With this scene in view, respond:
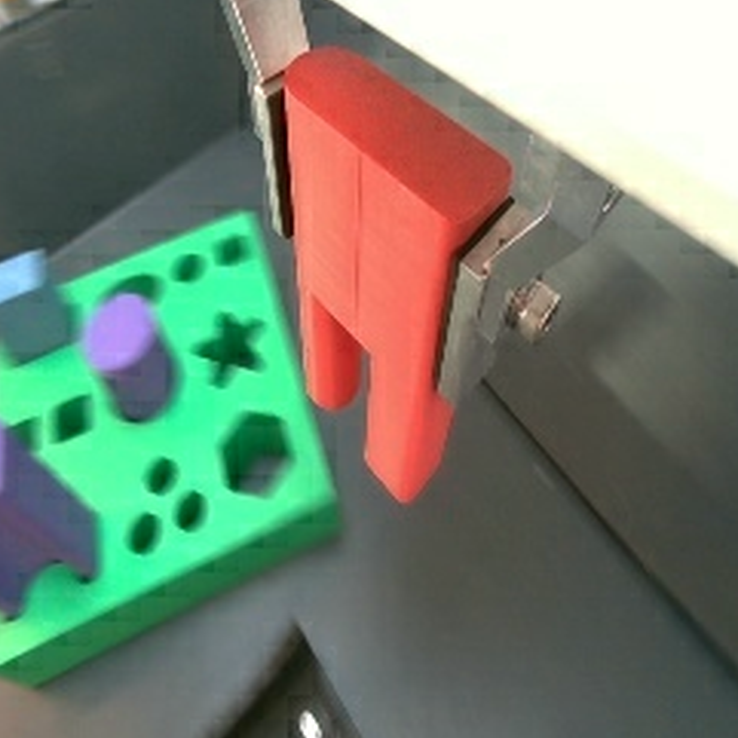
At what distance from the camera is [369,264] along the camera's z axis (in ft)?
0.431

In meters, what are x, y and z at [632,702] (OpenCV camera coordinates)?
(0.170, 0.162, 0.309)

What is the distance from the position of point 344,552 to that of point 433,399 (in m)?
0.228

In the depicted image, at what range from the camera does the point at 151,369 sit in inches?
12.84

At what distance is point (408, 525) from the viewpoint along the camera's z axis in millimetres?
362

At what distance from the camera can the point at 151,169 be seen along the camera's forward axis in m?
0.521

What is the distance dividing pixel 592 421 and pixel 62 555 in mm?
359

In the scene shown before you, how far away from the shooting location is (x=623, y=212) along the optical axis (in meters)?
0.338

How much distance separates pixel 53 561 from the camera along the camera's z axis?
29.9 cm

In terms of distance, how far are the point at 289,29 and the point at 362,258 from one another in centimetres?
5.4

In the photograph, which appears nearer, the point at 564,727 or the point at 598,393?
the point at 564,727

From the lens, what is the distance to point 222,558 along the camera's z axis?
1.019 ft

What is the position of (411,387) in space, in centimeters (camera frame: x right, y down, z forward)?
(1.3, 0.4, 14.2)

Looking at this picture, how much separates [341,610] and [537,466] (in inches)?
6.83

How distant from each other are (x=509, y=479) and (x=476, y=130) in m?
0.216

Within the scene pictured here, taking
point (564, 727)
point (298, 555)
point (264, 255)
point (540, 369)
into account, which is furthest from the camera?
point (264, 255)

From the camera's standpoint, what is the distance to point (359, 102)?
0.122m

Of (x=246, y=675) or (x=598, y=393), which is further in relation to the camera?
(x=598, y=393)

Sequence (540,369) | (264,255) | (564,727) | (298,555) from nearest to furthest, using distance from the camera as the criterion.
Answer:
(564,727) < (298,555) < (540,369) < (264,255)

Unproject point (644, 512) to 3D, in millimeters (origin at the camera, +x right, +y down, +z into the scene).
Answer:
(192, 76, 337)

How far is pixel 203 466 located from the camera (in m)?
0.330

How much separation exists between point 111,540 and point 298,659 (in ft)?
0.452
